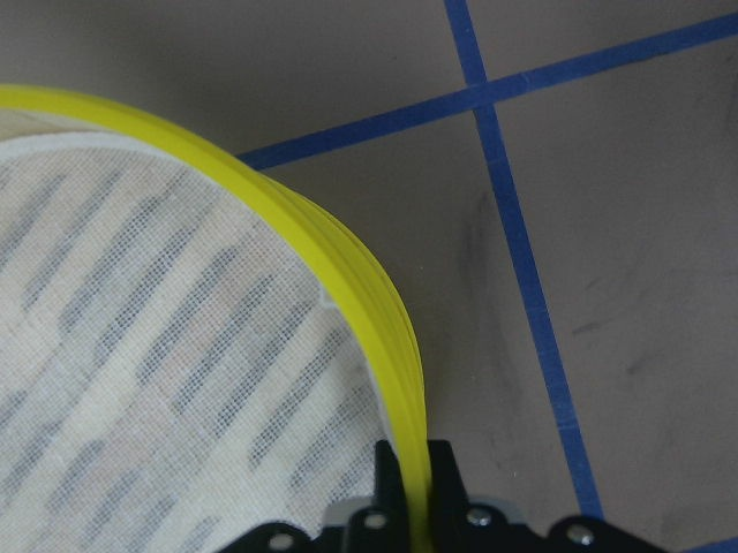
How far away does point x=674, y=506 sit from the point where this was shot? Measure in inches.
Around 9.9 in
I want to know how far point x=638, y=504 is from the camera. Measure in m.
Around 0.253 m
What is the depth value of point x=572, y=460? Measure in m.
Around 0.253 m
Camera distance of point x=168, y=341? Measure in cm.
Around 16.9 cm
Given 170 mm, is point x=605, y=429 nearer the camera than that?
Nope
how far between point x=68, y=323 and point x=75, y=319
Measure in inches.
Around 0.1 in
